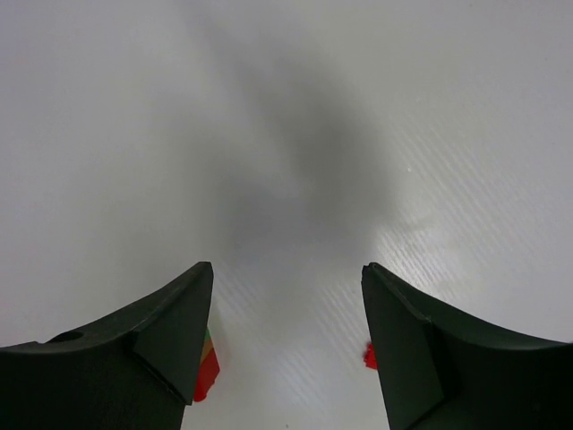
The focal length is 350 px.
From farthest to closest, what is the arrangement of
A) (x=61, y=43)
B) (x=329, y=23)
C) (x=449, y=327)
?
(x=61, y=43) > (x=329, y=23) > (x=449, y=327)

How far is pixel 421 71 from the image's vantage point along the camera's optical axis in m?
0.213

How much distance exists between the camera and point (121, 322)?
0.279 ft

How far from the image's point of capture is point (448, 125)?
21.5cm

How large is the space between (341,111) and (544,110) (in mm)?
120

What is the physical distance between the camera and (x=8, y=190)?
257mm

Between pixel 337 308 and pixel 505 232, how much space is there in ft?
0.384

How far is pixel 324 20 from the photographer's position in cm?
21.6

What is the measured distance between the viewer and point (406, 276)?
230 mm

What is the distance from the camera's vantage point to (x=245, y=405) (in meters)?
0.257

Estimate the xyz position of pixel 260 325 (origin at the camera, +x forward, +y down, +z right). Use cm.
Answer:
(24.7, 7.5, -2.3)

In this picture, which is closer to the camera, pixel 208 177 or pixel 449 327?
pixel 449 327

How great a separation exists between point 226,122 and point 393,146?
0.109 meters

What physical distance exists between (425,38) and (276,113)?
101 millimetres

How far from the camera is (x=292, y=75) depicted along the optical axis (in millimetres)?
222

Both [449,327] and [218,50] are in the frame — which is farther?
[218,50]

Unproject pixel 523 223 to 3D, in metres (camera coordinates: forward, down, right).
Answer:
(0.217, 0.003, 0.143)

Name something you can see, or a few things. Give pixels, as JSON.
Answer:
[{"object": "tiny red brick", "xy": [367, 356]}]
